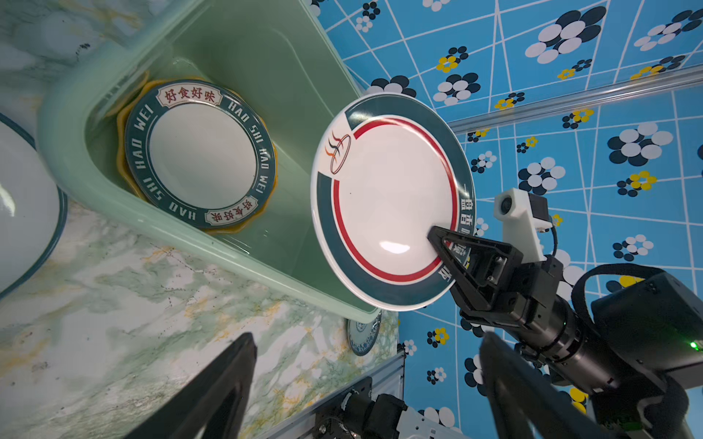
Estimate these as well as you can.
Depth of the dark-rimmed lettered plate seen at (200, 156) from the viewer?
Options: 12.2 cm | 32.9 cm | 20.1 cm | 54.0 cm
32.9 cm
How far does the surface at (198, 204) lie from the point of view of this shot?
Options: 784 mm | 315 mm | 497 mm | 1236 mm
315 mm
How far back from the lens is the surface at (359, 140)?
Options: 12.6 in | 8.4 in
8.4 in
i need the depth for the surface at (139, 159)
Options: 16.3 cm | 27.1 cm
27.1 cm
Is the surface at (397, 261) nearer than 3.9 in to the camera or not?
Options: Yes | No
No
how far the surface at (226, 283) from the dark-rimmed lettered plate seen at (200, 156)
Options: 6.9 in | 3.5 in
6.9 in
